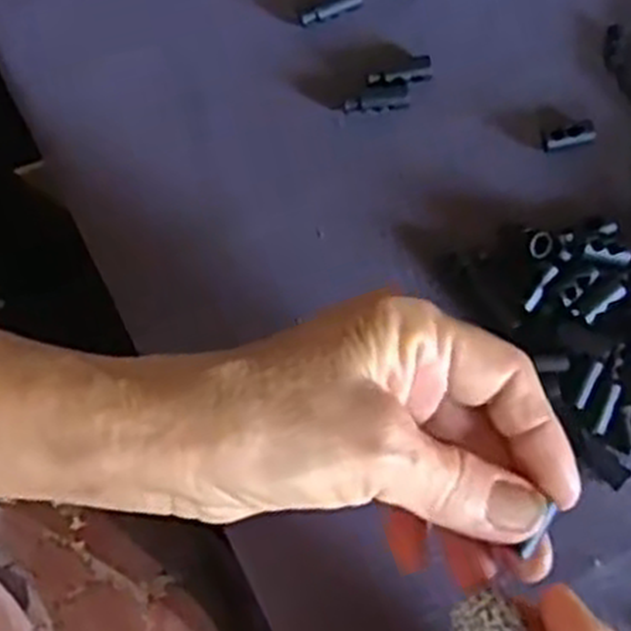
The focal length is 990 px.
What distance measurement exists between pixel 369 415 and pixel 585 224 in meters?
0.134

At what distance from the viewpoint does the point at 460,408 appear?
0.291 meters

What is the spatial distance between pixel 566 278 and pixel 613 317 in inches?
0.82

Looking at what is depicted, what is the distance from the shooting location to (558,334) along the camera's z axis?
33.0 centimetres

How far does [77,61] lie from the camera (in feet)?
1.209

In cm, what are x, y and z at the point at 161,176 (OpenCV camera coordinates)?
(-5.5, -5.0, 35.9)

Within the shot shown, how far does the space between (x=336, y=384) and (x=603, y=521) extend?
4.87 inches

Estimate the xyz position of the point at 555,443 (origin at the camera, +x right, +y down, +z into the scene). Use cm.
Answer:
(6.8, 3.6, 28.1)

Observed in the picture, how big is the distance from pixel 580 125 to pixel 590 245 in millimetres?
49

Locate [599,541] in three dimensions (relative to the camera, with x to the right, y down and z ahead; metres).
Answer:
(0.093, 0.073, 0.324)

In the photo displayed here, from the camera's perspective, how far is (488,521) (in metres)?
0.272

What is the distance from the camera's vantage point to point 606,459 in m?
0.326

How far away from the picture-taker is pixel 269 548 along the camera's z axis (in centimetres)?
34.1

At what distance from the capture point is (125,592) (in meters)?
0.339

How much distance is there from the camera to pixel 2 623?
0.294 metres

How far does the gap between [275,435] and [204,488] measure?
2.5cm

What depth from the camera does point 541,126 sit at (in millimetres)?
351

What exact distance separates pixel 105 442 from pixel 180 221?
120 mm
